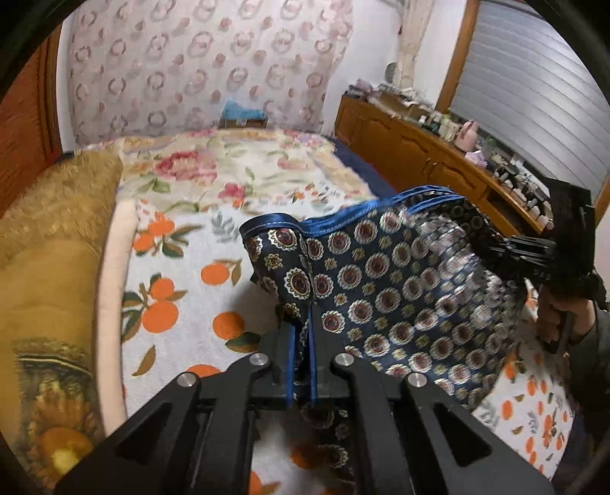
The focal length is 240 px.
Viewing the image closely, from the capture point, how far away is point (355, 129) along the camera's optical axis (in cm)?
176.0

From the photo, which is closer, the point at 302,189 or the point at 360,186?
the point at 302,189

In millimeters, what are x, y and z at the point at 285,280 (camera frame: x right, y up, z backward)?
(-8, -13, -113)

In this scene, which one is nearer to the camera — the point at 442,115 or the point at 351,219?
the point at 351,219

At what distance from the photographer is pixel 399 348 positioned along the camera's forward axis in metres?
0.139

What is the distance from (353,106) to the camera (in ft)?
5.599

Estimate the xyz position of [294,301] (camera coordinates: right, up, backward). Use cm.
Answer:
(-0.4, -2.2, -10.8)

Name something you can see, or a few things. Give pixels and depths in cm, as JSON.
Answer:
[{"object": "navy patterned garment", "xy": [400, 289], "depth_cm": 15.5}, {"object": "orange-print sheet", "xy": [183, 289], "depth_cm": 15.3}]

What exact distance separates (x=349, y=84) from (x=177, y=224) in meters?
2.201

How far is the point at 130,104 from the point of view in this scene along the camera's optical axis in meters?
1.089

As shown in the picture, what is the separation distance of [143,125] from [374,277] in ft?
6.334

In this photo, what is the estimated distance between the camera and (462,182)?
104.8 cm

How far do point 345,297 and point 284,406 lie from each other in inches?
3.66

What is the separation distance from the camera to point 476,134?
3.572 ft

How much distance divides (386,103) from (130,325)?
6.225ft

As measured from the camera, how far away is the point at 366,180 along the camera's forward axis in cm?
96.6

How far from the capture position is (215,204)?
0.633 metres

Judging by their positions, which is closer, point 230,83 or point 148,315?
point 148,315
